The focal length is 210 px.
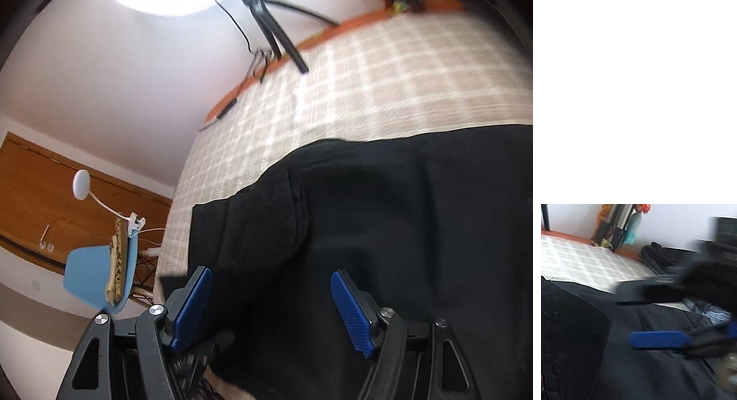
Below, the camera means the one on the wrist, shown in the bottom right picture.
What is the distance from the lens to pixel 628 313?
0.982 ft

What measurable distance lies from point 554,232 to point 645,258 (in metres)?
0.251

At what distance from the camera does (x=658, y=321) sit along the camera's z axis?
12.97 inches

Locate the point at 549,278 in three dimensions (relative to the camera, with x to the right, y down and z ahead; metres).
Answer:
(-0.131, -0.039, 0.302)

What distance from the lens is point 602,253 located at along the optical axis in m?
0.509

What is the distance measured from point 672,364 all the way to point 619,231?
1.247ft

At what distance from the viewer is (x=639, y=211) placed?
0.534m

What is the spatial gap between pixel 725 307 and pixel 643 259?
50.2 cm

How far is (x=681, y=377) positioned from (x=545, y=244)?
353 mm

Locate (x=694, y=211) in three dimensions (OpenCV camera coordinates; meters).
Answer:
(0.215, -0.319, 0.695)

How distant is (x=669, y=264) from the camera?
0.529 m

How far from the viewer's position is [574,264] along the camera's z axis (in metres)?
0.385

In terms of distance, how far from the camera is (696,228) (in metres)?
0.745

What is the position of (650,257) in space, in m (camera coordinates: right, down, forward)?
(0.036, -0.121, 0.579)

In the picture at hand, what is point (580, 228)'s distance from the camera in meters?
0.554

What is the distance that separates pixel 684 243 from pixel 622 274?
0.406 m

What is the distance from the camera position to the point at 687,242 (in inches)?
30.40

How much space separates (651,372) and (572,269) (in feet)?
0.749
